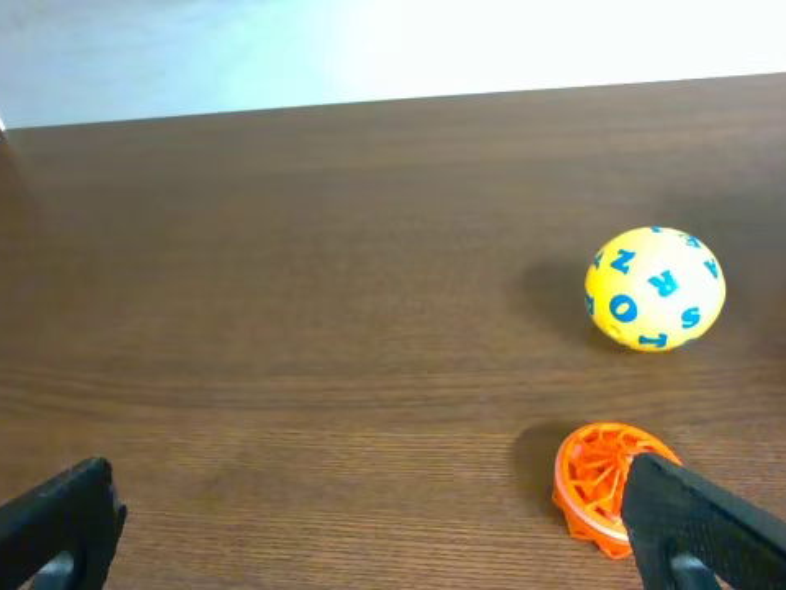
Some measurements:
Horizontally, is the gripper to the left or right of the orange toy located at (601,444) in the frame?
left

Camera stays still; the yellow ball located at (654,277) moves. Right or left to be horizontally centred?
left

In the camera image, is the yellow ball located at (654,277) up or down from the orange toy located at (601,444)?
up

